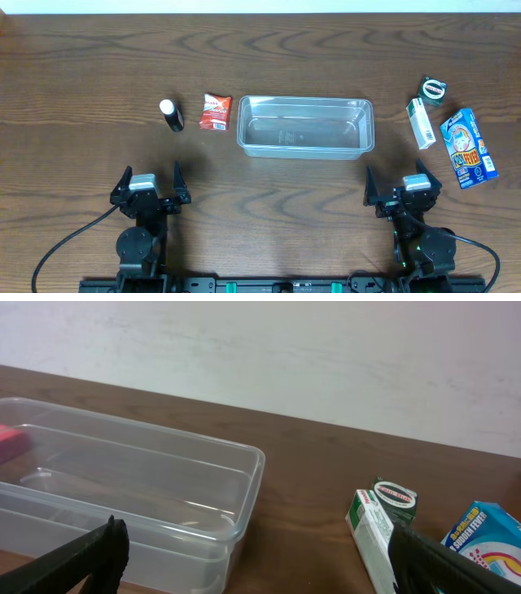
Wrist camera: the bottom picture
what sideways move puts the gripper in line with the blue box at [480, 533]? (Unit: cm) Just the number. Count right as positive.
20.7
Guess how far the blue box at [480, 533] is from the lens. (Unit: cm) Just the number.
24.4
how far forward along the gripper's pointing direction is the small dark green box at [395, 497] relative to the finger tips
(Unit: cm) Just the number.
23.2
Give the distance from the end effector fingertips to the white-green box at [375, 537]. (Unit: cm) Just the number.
22.2
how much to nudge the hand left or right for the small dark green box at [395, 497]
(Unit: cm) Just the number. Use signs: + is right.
19.0
